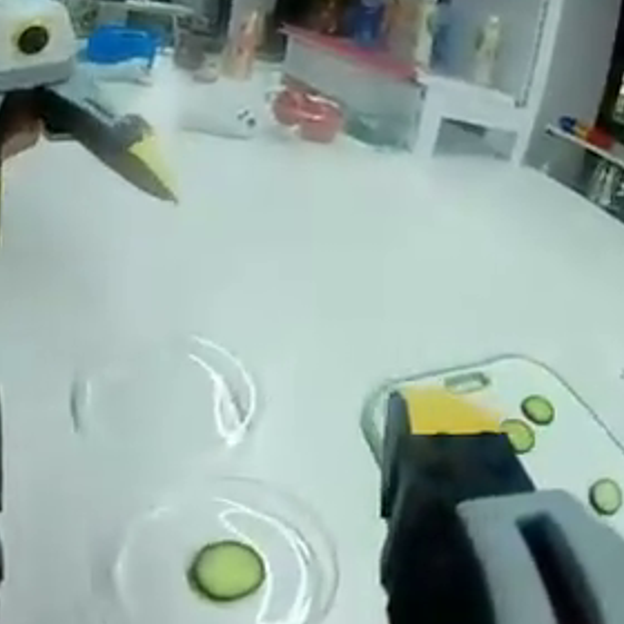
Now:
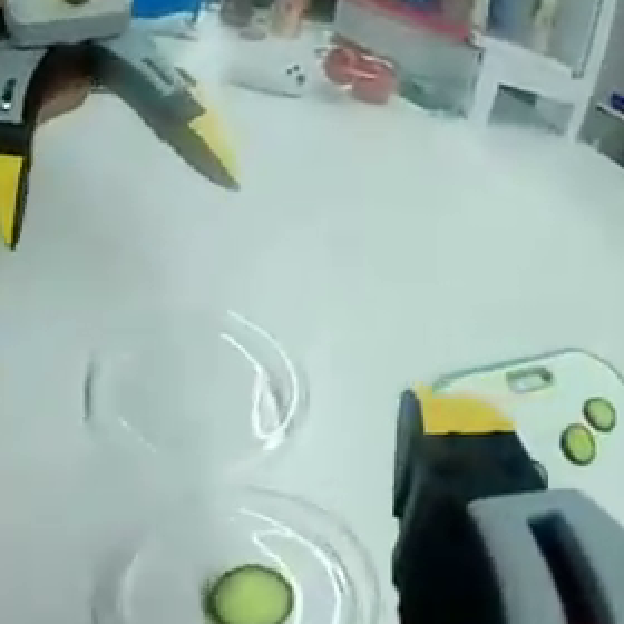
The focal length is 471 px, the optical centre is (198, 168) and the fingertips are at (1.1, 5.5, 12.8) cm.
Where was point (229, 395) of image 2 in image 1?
[193, 400]
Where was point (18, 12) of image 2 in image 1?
out of view
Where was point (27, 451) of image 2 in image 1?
[27, 452]
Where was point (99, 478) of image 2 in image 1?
[91, 471]
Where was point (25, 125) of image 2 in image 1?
out of view
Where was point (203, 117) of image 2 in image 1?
[144, 143]
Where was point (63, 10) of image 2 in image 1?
[19, 59]
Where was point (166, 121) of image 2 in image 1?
[114, 152]
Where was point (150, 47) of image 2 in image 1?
[93, 89]
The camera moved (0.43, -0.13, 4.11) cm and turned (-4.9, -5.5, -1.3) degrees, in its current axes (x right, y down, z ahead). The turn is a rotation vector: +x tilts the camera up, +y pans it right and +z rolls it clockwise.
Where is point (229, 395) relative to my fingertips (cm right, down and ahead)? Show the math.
Same point in image 1: (193, 400)
Lens distortion: too large to triangulate
Estimated depth ~ 22.1 cm
Right of the camera ~ 1.6 cm
Down from the camera ~ 11.6 cm
From the fingertips = (right, down, depth) - fingertips = (1.6, 11.6, 22.1) - (1.1, 5.5, 12.8) = (0.5, 6.1, 9.3) cm
Would the fingertips close on that exact spot? no
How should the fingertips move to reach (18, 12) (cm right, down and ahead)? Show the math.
Same point in image 1: out of view, so can't triangulate
Estimated depth ~ 24.3 cm
Right of the camera ~ -10.2 cm
Down from the camera ~ -8.9 cm
From the fingertips = (right, down, depth) - fingertips = (-10.2, -8.9, 24.3) - (1.1, 5.5, 12.8) = (-11.3, -14.4, 11.5) cm
Would the fingertips close on that exact spot? no
